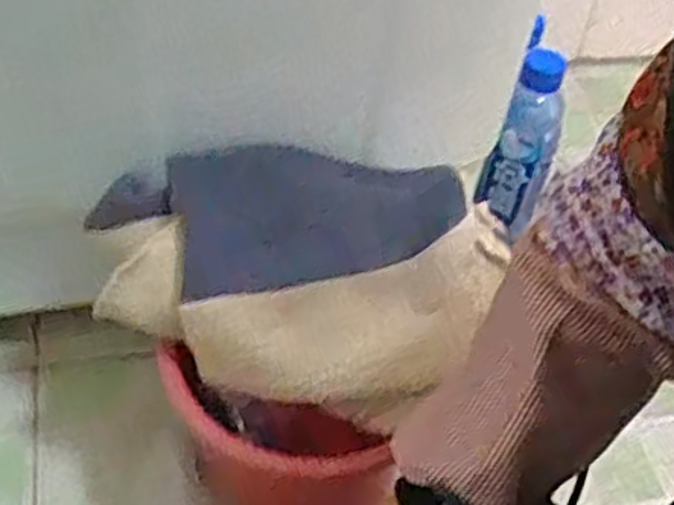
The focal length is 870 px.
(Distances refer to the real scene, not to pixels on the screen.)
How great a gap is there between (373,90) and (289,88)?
6.7 cm

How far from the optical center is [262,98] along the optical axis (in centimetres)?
61.6

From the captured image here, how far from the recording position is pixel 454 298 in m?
0.552

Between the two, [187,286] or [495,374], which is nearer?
[495,374]

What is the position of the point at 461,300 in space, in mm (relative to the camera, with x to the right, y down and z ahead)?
(79, 30, 550)

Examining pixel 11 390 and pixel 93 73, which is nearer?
pixel 93 73

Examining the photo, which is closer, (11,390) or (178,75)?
(178,75)

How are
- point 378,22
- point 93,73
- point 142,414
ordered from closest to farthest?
point 93,73 < point 378,22 < point 142,414

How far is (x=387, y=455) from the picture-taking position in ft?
1.825

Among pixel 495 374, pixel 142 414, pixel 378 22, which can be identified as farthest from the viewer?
pixel 142 414

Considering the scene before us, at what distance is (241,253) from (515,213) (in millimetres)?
372

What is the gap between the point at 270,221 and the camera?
59.0cm

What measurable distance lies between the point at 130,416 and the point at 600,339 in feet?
1.476

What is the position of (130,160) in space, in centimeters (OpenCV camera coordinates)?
(-15.1, -6.7, 63.0)

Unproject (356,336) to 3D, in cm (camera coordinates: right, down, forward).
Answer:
(1.3, 5.4, 55.0)

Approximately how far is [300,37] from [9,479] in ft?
1.365

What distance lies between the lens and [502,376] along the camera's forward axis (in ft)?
1.491

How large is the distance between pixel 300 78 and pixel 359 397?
0.757 ft

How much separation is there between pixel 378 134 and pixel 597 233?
12.29 inches

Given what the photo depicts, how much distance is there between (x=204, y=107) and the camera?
23.76 inches

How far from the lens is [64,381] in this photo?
2.461 feet

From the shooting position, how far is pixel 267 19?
1.871 feet

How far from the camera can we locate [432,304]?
21.75 inches
